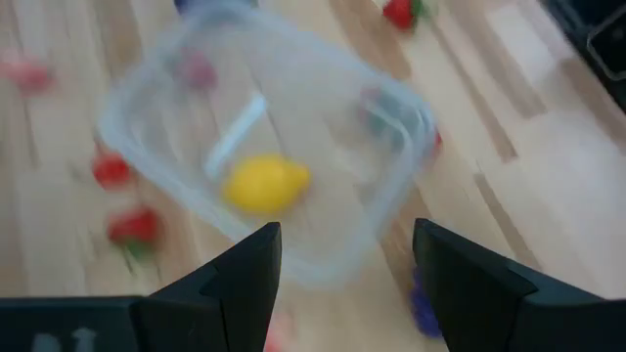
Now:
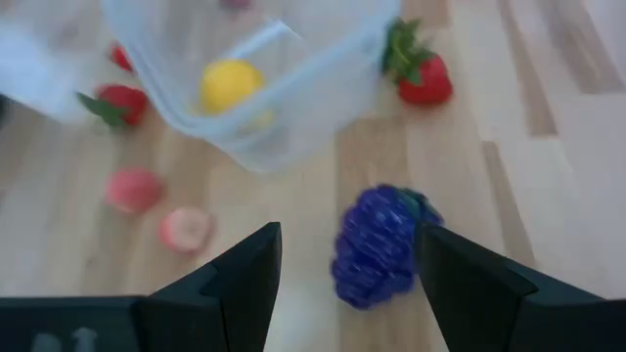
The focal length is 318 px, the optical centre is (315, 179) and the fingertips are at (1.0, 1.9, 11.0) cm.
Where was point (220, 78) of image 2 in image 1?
[246, 182]
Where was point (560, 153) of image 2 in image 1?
[526, 172]
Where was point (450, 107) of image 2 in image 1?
[442, 152]
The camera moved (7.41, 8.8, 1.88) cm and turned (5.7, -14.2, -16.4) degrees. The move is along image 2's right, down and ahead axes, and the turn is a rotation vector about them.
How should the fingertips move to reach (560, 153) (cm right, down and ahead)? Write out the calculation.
Match in image 1: (526, 172)
Lens distortion: small
With the camera's turn undone = (526, 172) rotated by (-5.7, 14.2, 16.4) degrees = (655, 294)
Shift in y = 294 - 153 = 141 px
Pixels from centre = 294 - 179 = 115 px
Depth = (focal length * move down - pixels from centre * move ahead) / shift = (318 * 8.8 - 115 * 1.88) / 141 = (2798.4 - 216.2) / 141 = 2582.2 / 141 = 18.3 cm
Right of the camera ~ 14.3 cm
Down from the camera ~ -1.6 cm
Offset = (right, down, depth) - fingertips = (14.3, -1.6, 18.3) - (1.0, 1.9, 11.0) = (13.3, -3.5, 7.3) cm
Between the fingers? no
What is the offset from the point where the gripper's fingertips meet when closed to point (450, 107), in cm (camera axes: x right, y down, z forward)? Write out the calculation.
Match in image 1: (442, 152)
Lens distortion: small
With the camera's turn undone = (442, 152) rotated by (-5.7, 14.2, 16.4) degrees = (543, 237)
Shift in y = 237 - 107 = 130 px
Pixels from centre = 237 - 179 = 58 px
Depth = (focal length * move down - pixels from centre * move ahead) / shift = (318 * 8.8 - 58 * 1.88) / 130 = (2798.4 - 109.04) / 130 = 2689.36 / 130 = 20.7 cm
Right of the camera = (x - centre x) * depth / focal length = (450 - 315) * 20.7 / 318 = 8.8 cm
Down from the camera = (y - centre y) * depth / focal length = (107 - 179) * 20.7 / 318 = -4.7 cm
Offset = (right, down, depth) - fingertips = (8.8, -4.7, 20.7) - (1.0, 1.9, 11.0) = (7.8, -6.6, 9.7) cm
Between the fingers? no
